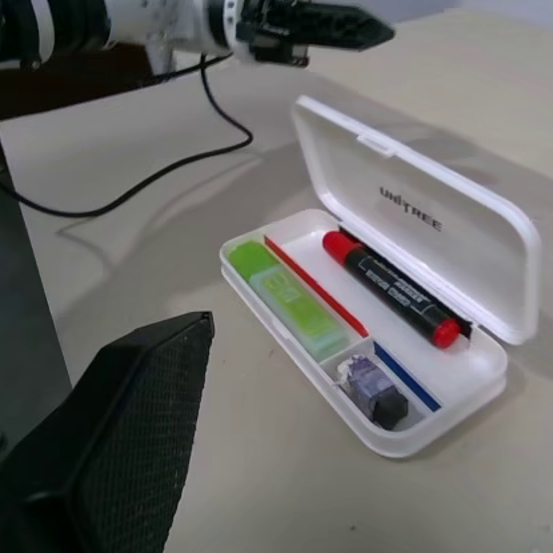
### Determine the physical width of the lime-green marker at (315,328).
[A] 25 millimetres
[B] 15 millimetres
[A]

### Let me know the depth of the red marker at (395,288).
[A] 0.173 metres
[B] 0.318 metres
[B]

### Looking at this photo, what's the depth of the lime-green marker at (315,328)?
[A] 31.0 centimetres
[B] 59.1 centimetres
[A]

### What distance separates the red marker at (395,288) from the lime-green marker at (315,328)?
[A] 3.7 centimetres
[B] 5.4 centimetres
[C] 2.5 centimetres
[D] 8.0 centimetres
[B]

